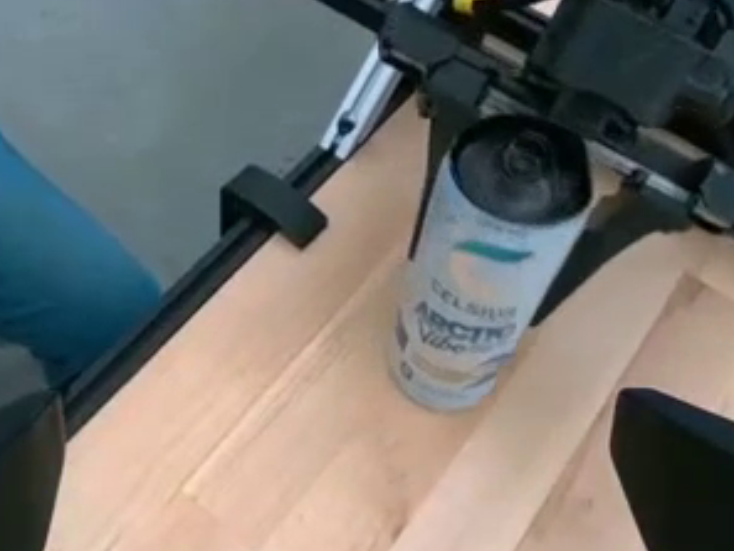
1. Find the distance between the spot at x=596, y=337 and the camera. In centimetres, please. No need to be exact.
45 cm
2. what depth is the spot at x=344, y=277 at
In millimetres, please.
444 mm
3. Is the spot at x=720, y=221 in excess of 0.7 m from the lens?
no
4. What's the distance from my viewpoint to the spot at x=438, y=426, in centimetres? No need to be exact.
41 cm
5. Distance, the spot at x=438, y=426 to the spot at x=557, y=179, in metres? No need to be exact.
0.16 m
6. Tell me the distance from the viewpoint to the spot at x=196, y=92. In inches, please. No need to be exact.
64 in
